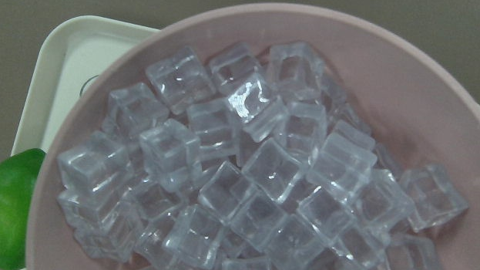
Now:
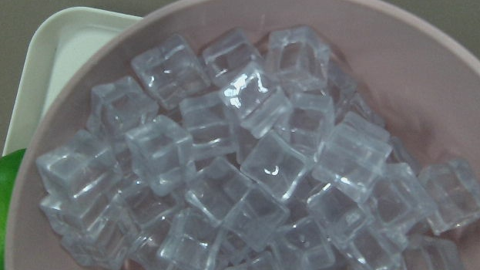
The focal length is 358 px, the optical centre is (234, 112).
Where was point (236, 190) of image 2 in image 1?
[237, 189]
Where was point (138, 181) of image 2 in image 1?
[145, 180]
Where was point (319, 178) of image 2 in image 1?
[311, 181]
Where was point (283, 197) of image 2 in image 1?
[279, 199]
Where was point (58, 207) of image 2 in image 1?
[76, 201]
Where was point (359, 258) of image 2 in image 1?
[347, 255]
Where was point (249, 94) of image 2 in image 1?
[251, 102]
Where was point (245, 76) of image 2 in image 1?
[248, 86]
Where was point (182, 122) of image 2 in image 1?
[190, 125]
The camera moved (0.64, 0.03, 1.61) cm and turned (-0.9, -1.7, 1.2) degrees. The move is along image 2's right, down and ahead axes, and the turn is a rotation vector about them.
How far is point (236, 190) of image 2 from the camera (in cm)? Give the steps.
Same point in image 1: (237, 189)
Lens distortion: small
Without the rotation = (237, 189) rotated by (0.9, 1.7, -1.2) degrees = (249, 183)
Shift in x = 249 - 236 = 13 px
Pixels from centre = 249 - 234 = 15 px
Depth = (focal length * move right - pixels from centre * move ahead) / shift = (358 * 0.64 - 15 * 1.61) / 13 = (229.12 - 24.15) / 13 = 204.97 / 13 = 15.8 cm
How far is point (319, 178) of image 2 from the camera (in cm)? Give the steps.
Same point in image 1: (311, 181)
Lens distortion: small
Without the rotation = (311, 181) rotated by (0.9, 1.7, -1.2) degrees = (323, 174)
Shift in x = 323 - 319 = 4 px, too small to triangulate
Estimated depth ~ 15.5 cm
